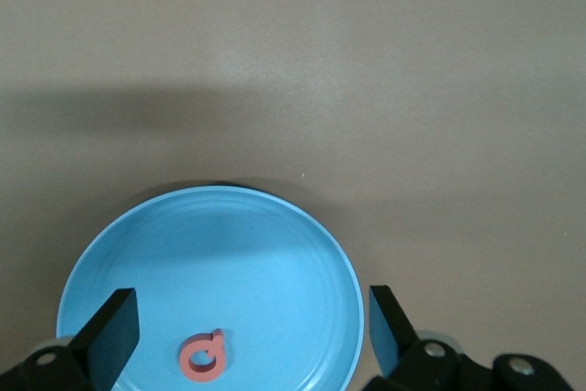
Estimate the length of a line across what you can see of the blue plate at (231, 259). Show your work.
Real size: about 18.5 cm
Edge pixels: (65, 288), (358, 288)
Size in the image = 358 - 65 = 293 px
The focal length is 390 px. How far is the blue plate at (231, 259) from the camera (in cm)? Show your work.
Depth = focal length * real size / size in the image = 390 * 18.5 / 293 = 24.6 cm
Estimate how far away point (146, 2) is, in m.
0.25
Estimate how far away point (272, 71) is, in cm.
26.1
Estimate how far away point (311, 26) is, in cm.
26.1
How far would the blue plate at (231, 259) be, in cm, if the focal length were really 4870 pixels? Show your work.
Depth = focal length * real size / size in the image = 4870 * 18.5 / 293 = 307.5 cm
